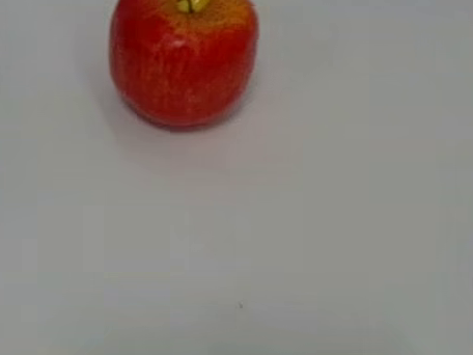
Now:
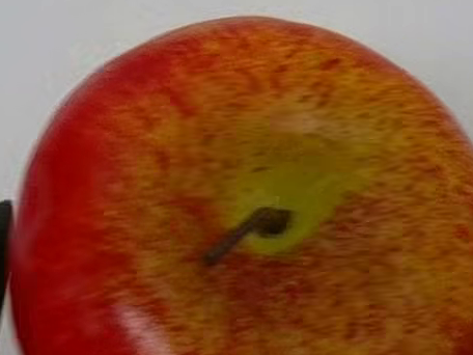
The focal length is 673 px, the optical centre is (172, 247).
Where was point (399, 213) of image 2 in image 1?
out of view
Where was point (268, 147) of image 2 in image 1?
out of view
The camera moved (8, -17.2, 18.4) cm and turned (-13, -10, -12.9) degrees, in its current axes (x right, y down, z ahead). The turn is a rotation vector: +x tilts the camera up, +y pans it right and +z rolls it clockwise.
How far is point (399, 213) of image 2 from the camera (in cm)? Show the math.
Match in image 1: out of view, so can't triangulate
Depth ≈ 9.2 cm
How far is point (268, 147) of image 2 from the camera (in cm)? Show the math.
Match in image 1: out of view, so can't triangulate
Depth ≈ 9.4 cm
